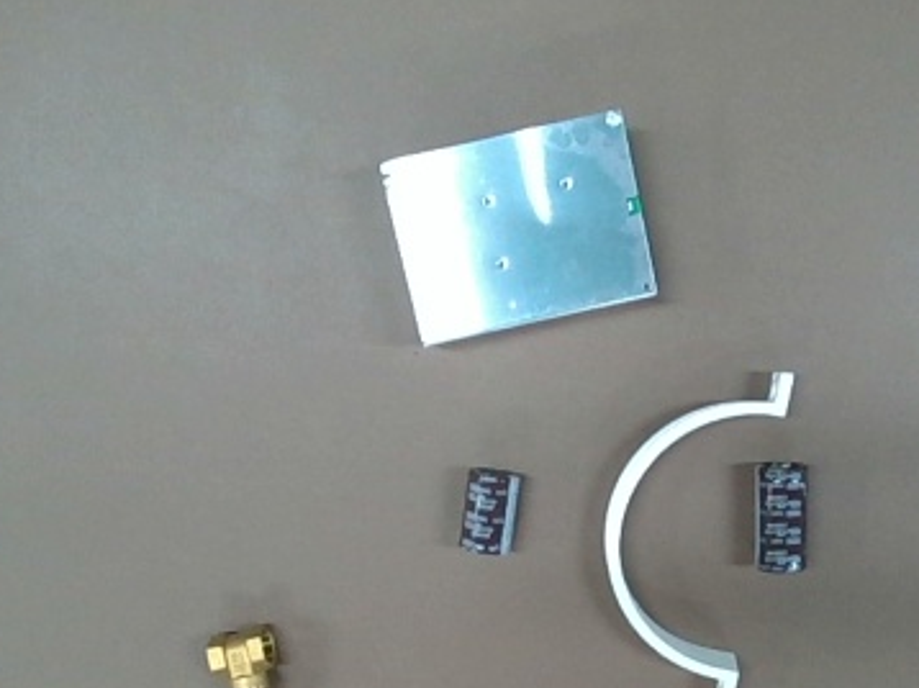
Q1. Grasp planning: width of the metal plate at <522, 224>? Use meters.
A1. approximately 0.129 m

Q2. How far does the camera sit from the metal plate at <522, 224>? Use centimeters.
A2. approximately 52.7 cm

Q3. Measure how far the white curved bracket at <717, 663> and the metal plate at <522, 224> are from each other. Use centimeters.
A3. approximately 27.7 cm

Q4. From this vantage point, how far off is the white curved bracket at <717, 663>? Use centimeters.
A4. approximately 59.1 cm

